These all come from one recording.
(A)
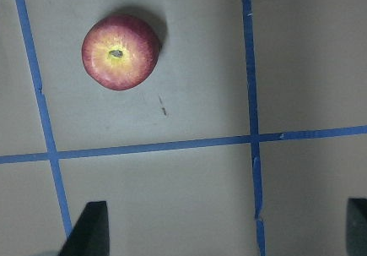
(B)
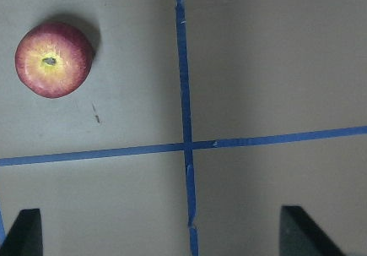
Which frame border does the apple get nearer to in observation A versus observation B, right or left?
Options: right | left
right
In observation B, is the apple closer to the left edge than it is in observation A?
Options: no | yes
yes
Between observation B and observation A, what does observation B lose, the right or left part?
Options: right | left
left
